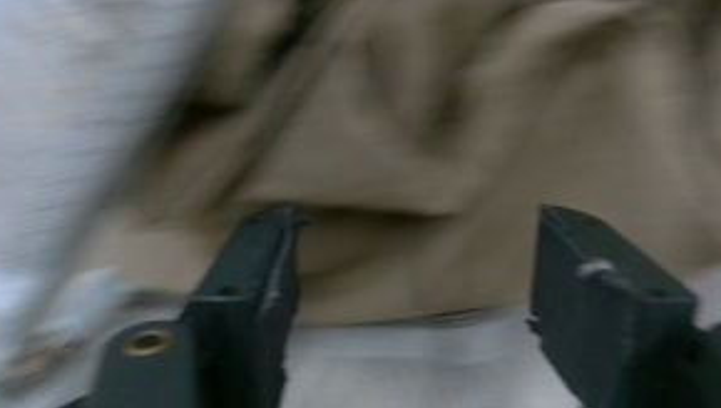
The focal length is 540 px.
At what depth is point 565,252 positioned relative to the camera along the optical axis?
83mm

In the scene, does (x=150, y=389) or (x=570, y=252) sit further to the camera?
(x=570, y=252)

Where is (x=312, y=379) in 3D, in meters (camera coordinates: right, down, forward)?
(-0.016, 0.059, 0.181)

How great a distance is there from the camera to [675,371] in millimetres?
67

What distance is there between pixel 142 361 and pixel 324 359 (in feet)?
0.420

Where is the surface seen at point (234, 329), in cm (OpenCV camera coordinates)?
(-1.6, 1.6, 7.0)

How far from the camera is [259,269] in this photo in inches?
3.01

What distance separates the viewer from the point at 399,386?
0.175 meters

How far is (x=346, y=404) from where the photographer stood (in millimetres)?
173

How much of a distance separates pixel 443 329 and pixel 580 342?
112mm

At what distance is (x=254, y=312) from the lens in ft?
0.232

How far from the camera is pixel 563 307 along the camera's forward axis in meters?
0.083

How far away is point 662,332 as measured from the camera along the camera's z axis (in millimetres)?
67

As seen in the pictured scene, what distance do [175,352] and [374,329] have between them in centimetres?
13.2

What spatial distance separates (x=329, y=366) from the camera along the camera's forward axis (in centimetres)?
18.2

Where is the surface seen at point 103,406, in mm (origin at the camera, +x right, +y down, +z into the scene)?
(-27, 21, 56)

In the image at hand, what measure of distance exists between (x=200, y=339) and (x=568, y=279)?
5.4 cm

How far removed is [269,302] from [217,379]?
0.039 feet

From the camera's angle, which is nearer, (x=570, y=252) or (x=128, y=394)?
(x=128, y=394)
